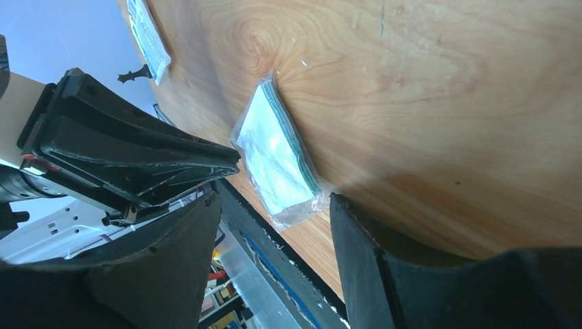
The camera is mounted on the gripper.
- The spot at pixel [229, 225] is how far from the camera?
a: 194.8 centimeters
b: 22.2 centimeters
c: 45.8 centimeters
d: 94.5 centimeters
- c
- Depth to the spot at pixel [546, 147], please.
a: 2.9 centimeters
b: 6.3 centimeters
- b
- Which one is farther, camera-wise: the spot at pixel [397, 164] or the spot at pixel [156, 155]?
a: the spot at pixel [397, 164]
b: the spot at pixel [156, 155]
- b
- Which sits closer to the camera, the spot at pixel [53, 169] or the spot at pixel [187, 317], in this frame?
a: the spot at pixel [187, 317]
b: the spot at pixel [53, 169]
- a
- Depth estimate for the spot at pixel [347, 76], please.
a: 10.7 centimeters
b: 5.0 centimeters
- a
